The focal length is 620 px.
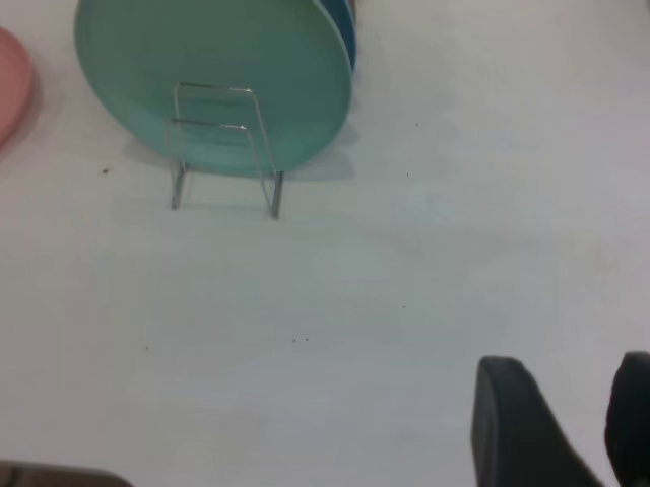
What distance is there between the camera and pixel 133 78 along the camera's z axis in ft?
1.55

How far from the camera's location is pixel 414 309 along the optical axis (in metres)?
0.47

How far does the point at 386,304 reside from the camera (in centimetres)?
46.7

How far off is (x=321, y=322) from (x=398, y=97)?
0.24 meters

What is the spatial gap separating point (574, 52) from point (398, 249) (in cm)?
29.5

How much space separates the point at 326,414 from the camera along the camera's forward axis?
1.386 ft

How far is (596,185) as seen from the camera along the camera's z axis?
52.8 cm

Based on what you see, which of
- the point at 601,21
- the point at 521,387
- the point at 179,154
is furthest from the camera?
the point at 601,21

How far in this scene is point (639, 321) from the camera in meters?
0.46

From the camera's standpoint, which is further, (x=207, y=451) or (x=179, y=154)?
(x=179, y=154)

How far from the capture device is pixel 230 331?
45.4 cm

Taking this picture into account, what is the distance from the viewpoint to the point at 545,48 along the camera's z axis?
615mm

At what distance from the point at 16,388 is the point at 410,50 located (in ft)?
1.50

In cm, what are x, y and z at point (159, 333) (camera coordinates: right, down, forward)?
(-11.7, 6.2, 45.2)

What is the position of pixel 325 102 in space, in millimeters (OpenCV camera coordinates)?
(4, -108, 460)

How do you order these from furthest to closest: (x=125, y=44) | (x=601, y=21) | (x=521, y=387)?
(x=601, y=21), (x=125, y=44), (x=521, y=387)

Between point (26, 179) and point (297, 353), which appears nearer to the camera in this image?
point (297, 353)

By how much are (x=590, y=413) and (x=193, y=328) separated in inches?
11.19

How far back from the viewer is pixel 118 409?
16.65 inches

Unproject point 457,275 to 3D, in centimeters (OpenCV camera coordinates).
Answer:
(10.7, 2.1, 48.0)

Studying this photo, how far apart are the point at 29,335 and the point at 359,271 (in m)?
0.25

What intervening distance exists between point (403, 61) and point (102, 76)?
286 mm
